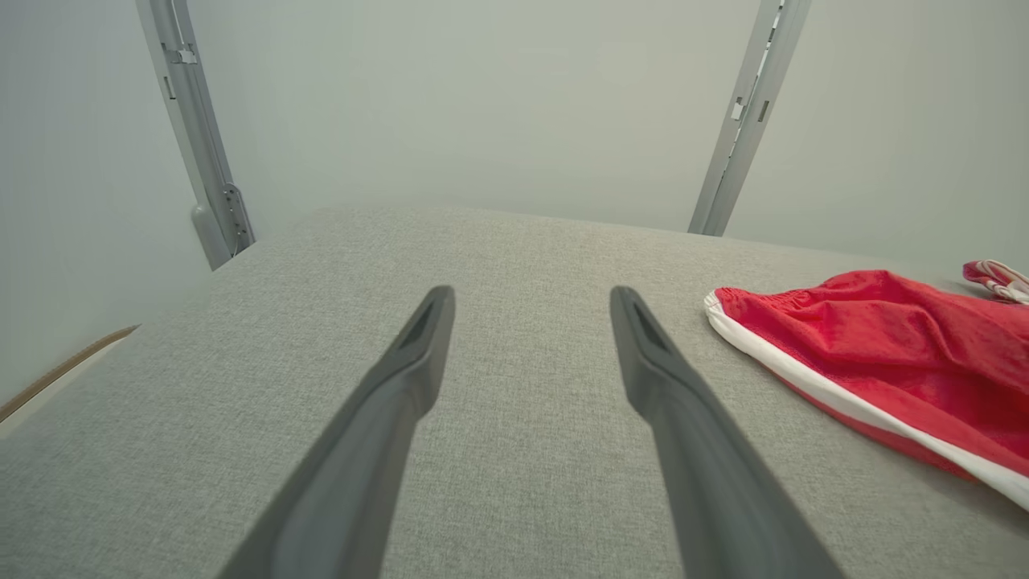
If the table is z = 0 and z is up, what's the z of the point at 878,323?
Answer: 42 millimeters
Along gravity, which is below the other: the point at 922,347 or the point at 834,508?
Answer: the point at 834,508
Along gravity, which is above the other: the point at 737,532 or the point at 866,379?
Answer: the point at 737,532
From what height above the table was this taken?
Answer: 203 millimeters
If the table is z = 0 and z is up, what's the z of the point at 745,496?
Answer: 147 millimeters
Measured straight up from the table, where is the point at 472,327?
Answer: 0 millimeters
